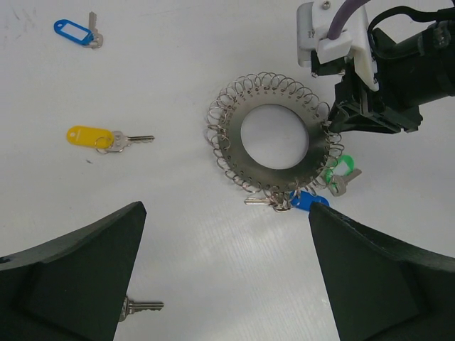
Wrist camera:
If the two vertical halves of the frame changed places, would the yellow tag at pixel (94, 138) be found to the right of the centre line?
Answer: yes
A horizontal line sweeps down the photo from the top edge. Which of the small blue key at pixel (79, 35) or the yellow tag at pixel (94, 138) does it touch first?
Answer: the small blue key
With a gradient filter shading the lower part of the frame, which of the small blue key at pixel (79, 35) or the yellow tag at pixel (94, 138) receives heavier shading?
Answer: the yellow tag
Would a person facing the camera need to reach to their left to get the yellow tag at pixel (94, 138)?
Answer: no
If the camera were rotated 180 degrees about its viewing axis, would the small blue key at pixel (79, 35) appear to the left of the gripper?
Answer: no
